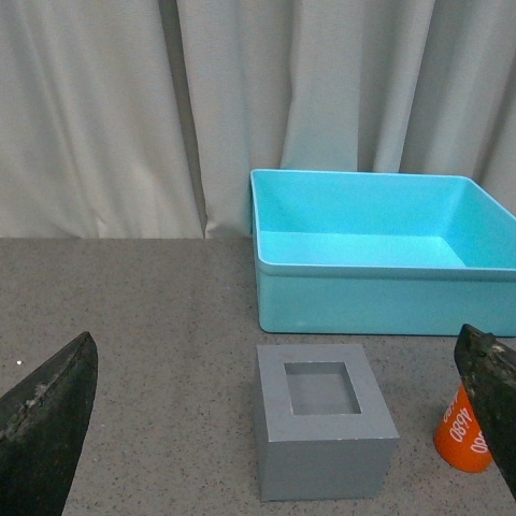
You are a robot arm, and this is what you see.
In the wrist camera image, does the gripper need to move up or down to point straight at the orange cylinder?
=> down
Should you shift left or right to be lined up with the orange cylinder?
=> right
would 30 cm of forward travel leave the gripper short of the orange cylinder
(yes/no)
=> no
